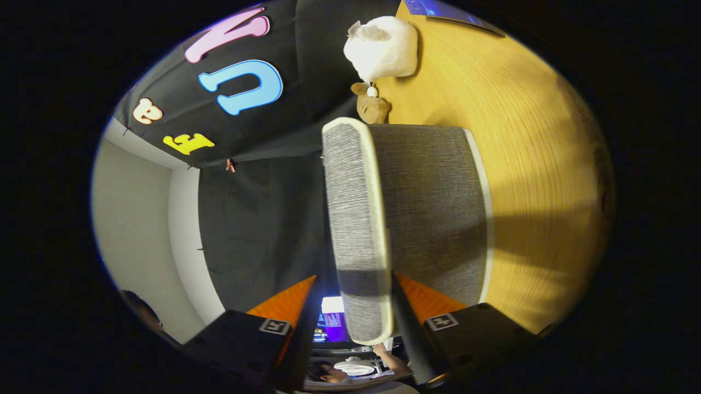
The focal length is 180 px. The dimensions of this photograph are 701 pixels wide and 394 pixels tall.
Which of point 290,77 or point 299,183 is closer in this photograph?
point 290,77

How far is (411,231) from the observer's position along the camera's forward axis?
14.8 cm

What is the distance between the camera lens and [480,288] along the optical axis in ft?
0.497

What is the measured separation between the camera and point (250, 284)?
1.011 meters

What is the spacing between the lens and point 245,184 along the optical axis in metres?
1.083

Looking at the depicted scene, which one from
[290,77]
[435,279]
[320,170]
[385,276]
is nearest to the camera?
[385,276]

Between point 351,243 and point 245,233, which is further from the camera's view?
point 245,233

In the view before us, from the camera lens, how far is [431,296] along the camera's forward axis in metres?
0.093

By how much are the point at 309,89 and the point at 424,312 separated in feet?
2.508

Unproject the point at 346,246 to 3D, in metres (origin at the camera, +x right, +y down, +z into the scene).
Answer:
(-0.007, 0.037, 0.133)

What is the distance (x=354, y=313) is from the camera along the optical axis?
128 mm

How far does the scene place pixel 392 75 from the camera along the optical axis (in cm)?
23.7

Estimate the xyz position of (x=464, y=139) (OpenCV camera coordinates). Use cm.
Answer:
(12.6, -8.5, 16.6)

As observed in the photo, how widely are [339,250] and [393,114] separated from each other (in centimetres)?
42.0

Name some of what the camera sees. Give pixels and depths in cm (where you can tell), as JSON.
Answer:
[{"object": "lit screen", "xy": [331, 320]}, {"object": "white plush toy", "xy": [383, 46]}, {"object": "wooden table", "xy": [542, 163]}, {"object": "person", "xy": [328, 375]}, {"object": "small brown plush", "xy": [373, 106], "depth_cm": 41.5}, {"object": "grey fabric storage box", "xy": [433, 213], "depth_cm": 15.2}]

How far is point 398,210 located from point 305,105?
2.445ft

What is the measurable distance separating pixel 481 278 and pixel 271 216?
1113 millimetres

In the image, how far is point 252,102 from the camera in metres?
0.532
